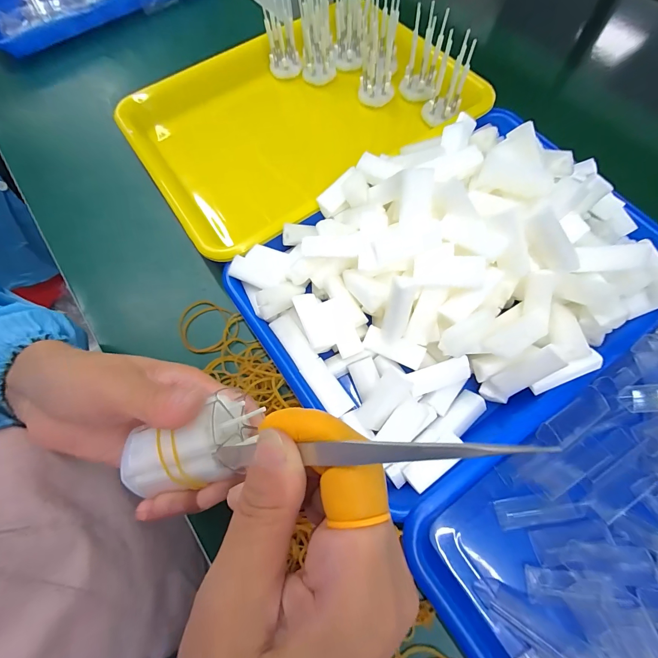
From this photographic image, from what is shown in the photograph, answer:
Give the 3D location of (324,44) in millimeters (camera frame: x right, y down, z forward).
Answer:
(-5, -322, 377)

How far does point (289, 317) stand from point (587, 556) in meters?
0.254

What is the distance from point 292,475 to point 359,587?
1.40 inches

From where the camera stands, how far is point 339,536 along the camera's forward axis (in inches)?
3.75

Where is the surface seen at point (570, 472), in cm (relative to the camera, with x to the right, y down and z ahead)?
(16.7, 10.0, 23.0)

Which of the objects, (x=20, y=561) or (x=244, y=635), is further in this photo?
(x=20, y=561)

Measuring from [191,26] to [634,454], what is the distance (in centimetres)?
74.2

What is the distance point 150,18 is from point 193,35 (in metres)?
0.060

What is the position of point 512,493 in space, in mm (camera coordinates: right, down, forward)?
(128, 115, 232)

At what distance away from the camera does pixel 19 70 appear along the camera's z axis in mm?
457

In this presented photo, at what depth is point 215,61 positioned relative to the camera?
1.243 feet

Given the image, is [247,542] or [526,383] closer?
[247,542]

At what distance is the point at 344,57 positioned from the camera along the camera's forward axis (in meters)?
0.393

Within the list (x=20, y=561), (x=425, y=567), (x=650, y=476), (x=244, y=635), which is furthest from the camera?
(x=650, y=476)

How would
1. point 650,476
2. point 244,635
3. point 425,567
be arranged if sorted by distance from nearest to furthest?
point 244,635, point 425,567, point 650,476

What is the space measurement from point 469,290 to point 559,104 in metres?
1.378

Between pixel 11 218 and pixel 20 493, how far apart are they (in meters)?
0.895

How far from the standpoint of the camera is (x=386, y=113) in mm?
399

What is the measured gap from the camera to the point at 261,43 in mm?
387

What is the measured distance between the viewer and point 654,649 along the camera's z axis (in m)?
0.190

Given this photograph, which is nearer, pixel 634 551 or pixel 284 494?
pixel 284 494

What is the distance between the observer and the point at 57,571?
169 mm

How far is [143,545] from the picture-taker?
9.40 inches
